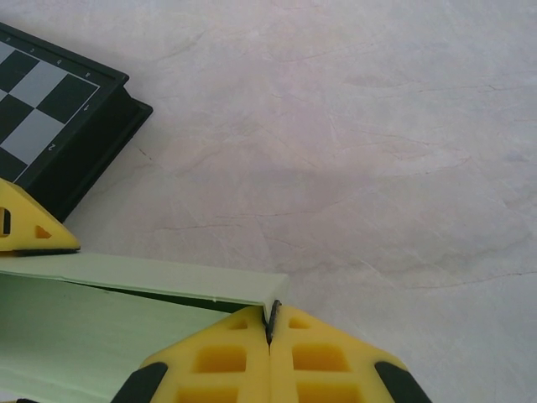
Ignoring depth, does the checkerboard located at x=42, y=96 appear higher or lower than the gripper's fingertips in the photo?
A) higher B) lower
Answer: A
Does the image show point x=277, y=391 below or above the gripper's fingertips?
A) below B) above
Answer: A
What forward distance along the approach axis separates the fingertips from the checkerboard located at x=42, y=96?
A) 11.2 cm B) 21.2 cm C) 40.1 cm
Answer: B
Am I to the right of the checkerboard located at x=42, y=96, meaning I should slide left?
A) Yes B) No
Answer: A
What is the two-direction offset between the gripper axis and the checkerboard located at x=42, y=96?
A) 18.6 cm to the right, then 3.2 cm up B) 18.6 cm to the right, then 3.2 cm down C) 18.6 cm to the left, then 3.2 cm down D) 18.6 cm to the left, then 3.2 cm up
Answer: D
